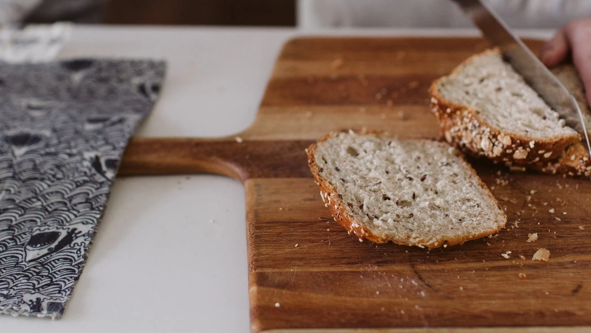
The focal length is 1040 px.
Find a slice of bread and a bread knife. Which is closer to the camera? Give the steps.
Slice of bread: pixel (404, 191), depth: about 63.1 cm
Bread knife: pixel (508, 43), depth: about 72.2 cm
Depths: 63.1 < 72.2
Closer to the camera: slice of bread
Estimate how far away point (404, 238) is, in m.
0.59
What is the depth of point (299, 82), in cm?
74.5
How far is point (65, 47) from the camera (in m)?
0.81
